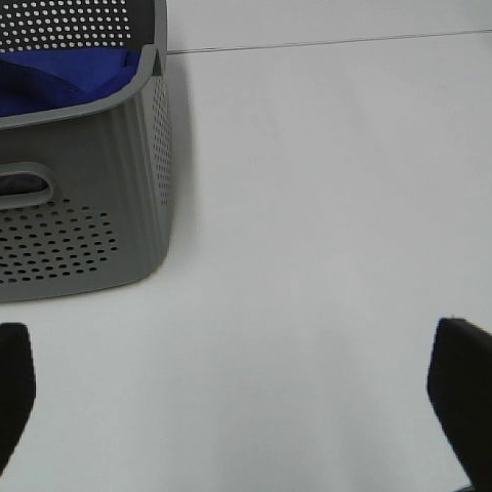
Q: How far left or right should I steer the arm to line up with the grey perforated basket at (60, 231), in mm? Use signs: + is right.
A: -119
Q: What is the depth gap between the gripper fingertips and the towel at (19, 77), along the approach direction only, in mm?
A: 375
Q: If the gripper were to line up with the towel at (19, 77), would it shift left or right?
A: left
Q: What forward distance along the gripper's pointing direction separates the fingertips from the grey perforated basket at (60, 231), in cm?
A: 23.8
